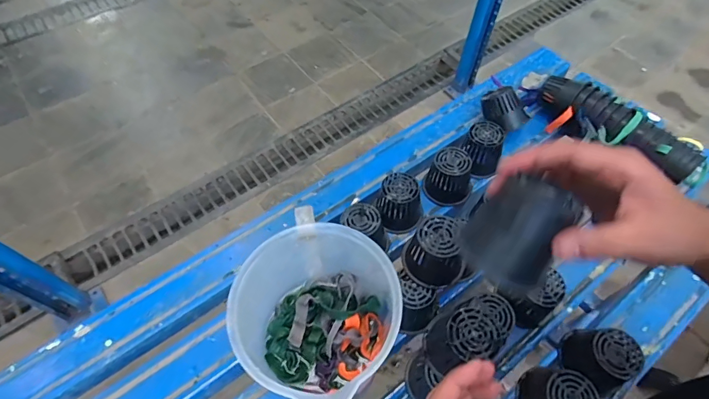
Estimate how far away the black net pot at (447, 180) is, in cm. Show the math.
Edge pixels: (449, 146), (449, 206)
Real span: about 9.5 cm
Apparent span = 206 - 146 = 60 px
Focal length: about 400 px
Depth = focal length * real span / apparent span = 400 * 9.5 / 60 = 63.3 cm
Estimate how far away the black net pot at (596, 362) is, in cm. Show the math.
Edge pixels: (559, 361), (644, 361)
Real span: about 10.4 cm
Apparent span = 644 - 559 = 85 px
Depth = focal length * real span / apparent span = 400 * 10.4 / 85 = 48.9 cm
